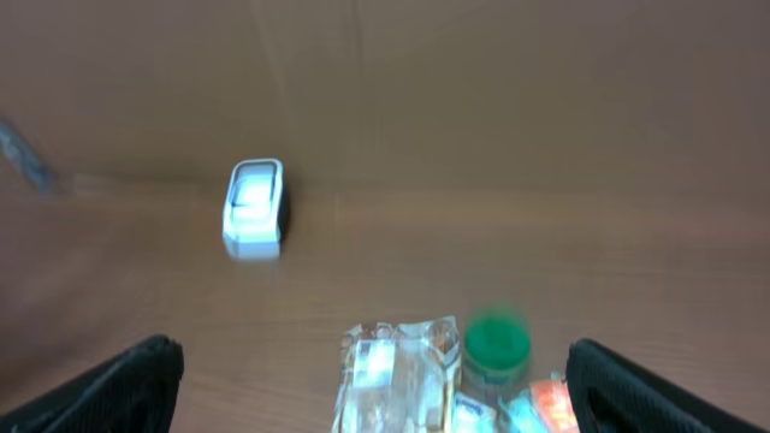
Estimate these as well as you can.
* **L/R of the green-lidded container seen at column 496, row 340 w.r.t. gripper:** right
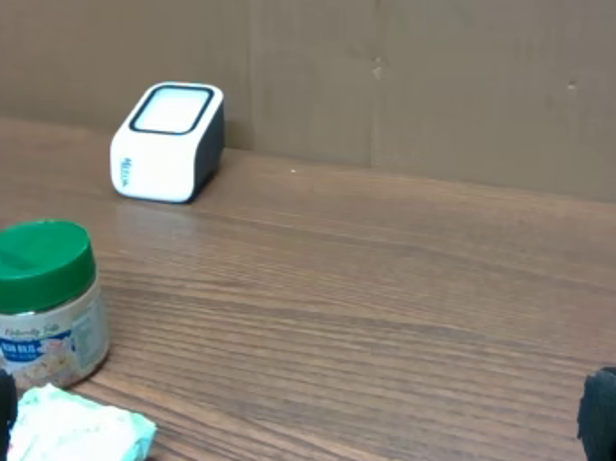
* **L/R of the green packet seen at column 78, row 440 w.r.t. gripper:** left
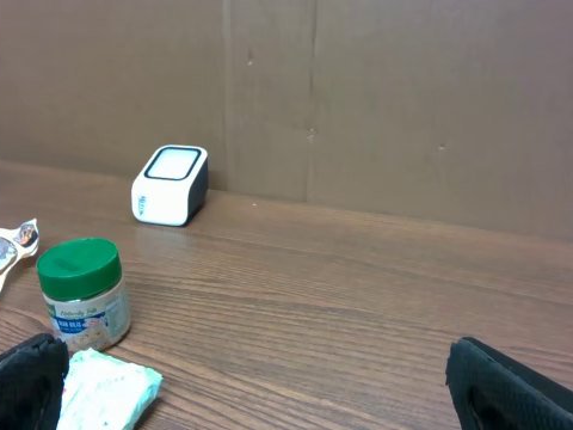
* **L/R of the green packet seen at column 110, row 386 w.r.t. gripper:** left
